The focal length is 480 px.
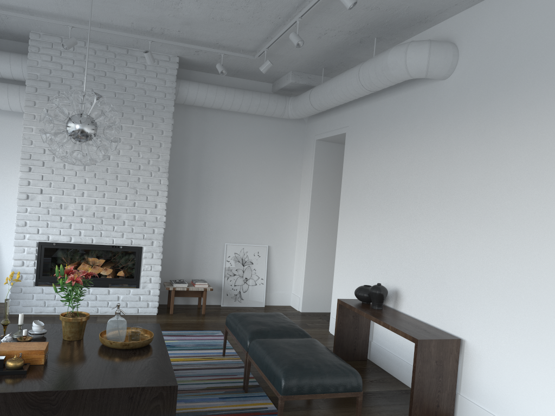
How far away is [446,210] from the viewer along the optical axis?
3965 mm

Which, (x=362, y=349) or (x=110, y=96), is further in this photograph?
(x=110, y=96)

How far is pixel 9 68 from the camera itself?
5.47 m

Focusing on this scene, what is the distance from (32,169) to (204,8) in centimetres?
277

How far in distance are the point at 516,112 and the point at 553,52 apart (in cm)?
44

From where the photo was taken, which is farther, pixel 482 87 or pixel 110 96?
pixel 110 96

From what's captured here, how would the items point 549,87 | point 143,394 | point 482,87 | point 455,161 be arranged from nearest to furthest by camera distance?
point 143,394
point 549,87
point 482,87
point 455,161

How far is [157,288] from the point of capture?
5.97 m

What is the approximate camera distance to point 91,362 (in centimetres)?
309

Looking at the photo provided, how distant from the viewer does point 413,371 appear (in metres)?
3.52

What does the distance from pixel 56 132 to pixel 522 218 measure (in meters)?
3.18

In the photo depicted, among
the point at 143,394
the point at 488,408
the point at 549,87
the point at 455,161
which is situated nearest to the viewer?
the point at 143,394

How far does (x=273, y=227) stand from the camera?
23.1 feet

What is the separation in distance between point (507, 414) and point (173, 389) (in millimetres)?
2207

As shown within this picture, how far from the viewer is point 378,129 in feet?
16.8

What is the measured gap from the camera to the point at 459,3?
12.5 ft

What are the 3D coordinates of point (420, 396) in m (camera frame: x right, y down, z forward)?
(1.05, 1.38, 3.53)

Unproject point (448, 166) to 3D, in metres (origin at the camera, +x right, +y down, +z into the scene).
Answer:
(1.42, -0.34, 3.98)

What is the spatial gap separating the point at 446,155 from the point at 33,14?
14.0 feet

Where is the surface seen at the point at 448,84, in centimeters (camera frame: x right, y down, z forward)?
(144, -104, 406)

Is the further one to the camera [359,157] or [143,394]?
[359,157]

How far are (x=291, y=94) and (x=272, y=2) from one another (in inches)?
111

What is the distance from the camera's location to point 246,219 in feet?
22.6
